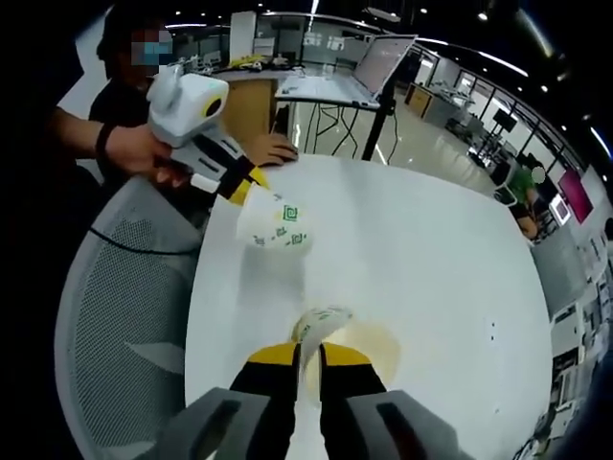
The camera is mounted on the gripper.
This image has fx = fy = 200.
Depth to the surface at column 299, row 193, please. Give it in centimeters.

39.9

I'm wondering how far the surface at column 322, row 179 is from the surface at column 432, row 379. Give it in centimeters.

45.8

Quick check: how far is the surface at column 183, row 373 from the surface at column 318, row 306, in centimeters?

25.0

